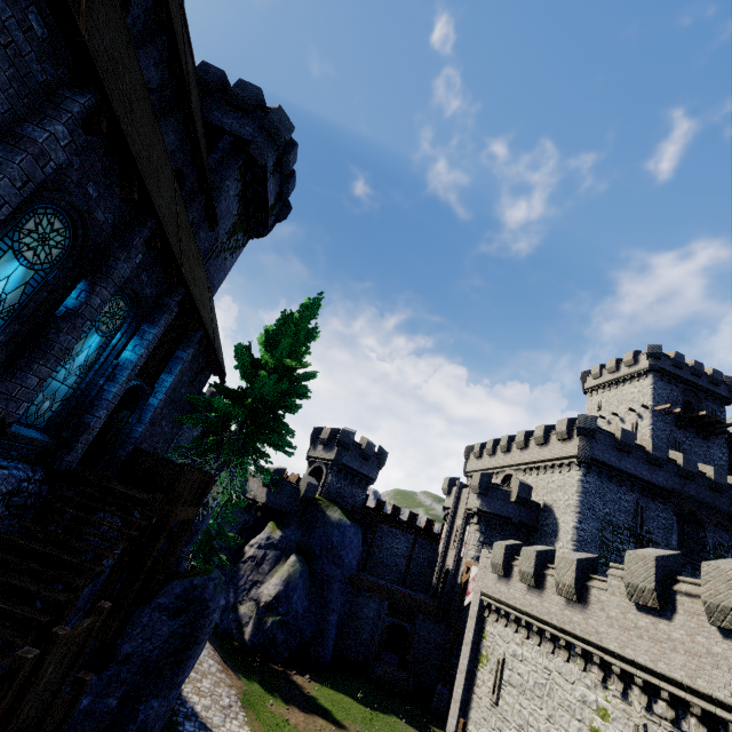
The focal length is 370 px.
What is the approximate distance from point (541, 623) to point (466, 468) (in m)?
29.3

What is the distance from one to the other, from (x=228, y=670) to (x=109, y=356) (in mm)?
19159

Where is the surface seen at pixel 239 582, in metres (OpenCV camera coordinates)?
(-9.42, 16.15, 27.27)

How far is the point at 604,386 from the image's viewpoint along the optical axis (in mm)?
47688

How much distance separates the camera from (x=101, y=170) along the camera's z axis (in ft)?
23.4

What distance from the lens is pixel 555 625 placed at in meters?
17.7

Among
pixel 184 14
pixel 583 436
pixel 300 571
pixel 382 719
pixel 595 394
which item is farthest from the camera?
pixel 595 394

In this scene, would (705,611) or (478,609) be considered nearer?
(705,611)

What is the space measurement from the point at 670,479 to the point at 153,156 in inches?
1562

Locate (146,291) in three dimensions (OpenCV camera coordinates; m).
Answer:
(-6.12, -2.09, 10.23)

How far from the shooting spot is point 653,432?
3878 centimetres

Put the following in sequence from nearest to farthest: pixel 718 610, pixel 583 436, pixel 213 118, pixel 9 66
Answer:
pixel 9 66, pixel 718 610, pixel 213 118, pixel 583 436

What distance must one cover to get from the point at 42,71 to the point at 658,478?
40040mm

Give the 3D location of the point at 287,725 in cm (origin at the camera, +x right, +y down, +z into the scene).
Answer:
(-377, 1732, 1762)

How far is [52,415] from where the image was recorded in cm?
870

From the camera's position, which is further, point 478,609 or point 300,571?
point 300,571

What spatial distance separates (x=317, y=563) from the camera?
96.3 feet

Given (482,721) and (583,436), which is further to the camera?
(583,436)

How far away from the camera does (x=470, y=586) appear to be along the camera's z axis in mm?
27062

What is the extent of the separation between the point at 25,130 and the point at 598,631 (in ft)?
76.4

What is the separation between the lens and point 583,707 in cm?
1538

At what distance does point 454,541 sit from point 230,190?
113ft

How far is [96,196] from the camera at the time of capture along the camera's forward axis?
286 inches
